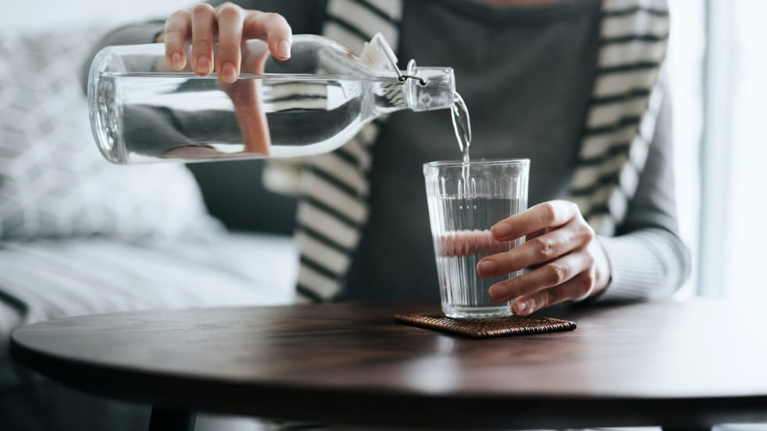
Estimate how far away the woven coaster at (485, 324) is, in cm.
62.0
